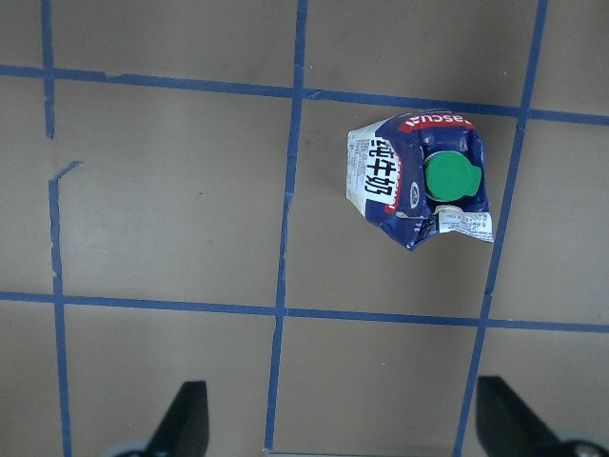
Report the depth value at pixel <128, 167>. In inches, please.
Approximately 17.9 inches.
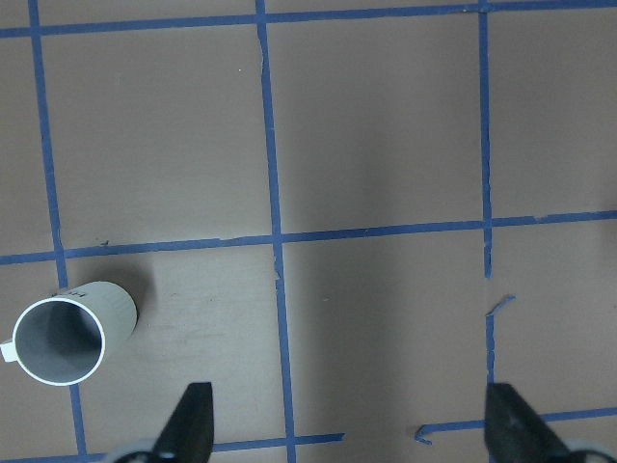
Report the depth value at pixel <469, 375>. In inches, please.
Approximately 20.6 inches.
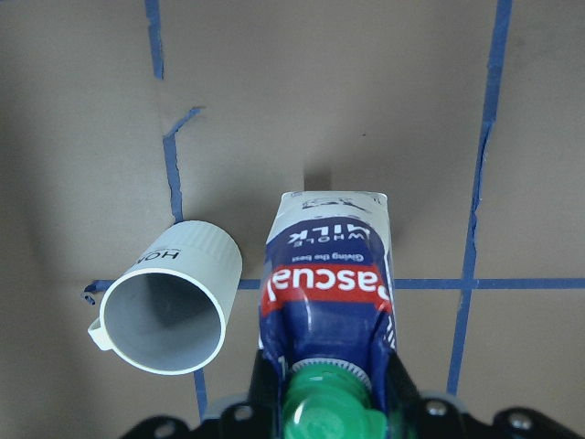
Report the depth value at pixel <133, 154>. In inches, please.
Approximately 13.3 inches.
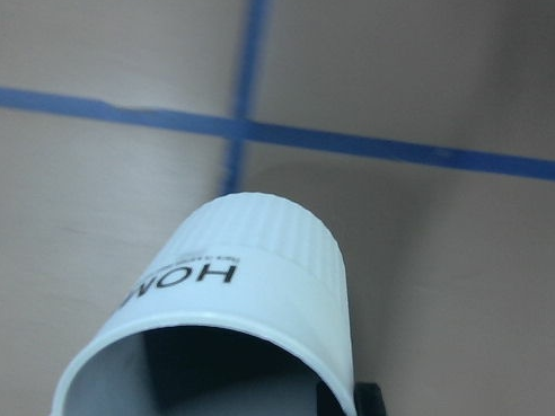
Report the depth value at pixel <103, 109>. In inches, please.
Approximately 10.4 inches.
